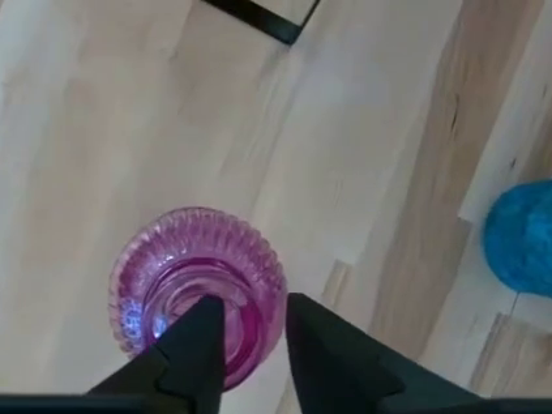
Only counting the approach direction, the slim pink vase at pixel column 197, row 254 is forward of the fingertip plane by 9 millimetres.
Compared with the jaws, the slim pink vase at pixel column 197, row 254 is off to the left.
